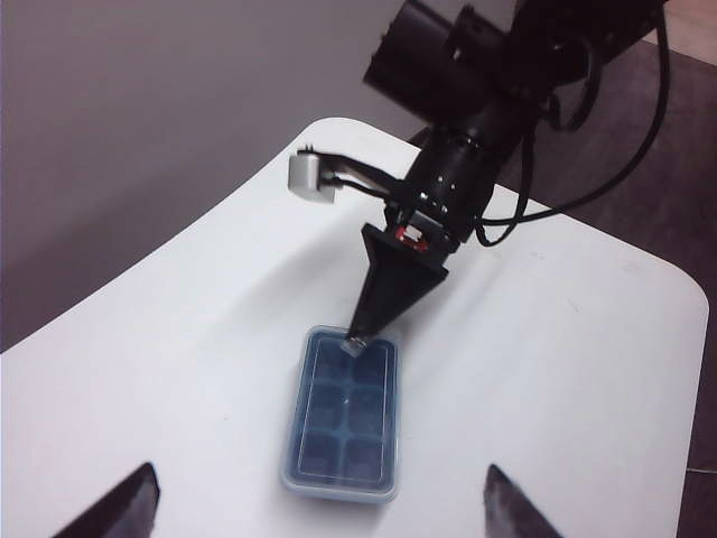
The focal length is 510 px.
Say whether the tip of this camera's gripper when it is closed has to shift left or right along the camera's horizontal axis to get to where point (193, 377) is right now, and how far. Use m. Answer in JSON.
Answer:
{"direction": "left", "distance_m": 0.110}

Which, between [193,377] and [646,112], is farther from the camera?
[646,112]

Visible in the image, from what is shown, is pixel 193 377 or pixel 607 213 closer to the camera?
pixel 193 377

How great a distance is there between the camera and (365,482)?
0.297 meters

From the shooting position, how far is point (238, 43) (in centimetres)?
81.1

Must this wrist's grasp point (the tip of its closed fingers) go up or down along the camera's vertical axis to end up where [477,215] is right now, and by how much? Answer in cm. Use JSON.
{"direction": "up", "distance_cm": 7.3}

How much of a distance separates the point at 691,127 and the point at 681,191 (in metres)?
0.579

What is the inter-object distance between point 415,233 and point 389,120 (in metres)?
1.215

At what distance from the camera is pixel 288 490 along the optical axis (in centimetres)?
29.6

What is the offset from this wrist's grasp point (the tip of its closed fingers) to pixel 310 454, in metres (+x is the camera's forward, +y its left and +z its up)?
(0.211, 0.025, -0.073)

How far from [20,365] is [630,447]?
42.4cm

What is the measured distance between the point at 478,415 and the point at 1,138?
602 millimetres

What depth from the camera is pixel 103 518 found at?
7.8 centimetres

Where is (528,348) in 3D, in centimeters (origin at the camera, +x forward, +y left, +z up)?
(41.1, -12.9, -6.3)

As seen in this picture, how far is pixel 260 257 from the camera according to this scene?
0.442 m

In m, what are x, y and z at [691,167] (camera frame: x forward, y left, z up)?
(1.967, -1.246, 0.396)

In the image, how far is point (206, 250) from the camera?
17.29 inches

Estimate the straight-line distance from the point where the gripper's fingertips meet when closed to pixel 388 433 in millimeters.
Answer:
233

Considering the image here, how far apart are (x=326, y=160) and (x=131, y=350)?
19.1cm

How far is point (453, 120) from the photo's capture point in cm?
30.9

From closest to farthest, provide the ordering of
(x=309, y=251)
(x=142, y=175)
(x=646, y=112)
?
(x=309, y=251) → (x=142, y=175) → (x=646, y=112)

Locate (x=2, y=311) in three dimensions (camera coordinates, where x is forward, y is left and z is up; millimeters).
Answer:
(700, 501, -56)

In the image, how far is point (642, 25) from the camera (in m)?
0.261

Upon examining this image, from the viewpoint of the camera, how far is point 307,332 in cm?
38.9

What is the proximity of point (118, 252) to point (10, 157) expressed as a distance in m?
0.250

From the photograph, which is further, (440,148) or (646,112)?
(646,112)

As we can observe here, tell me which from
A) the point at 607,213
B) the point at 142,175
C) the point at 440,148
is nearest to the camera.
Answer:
the point at 440,148
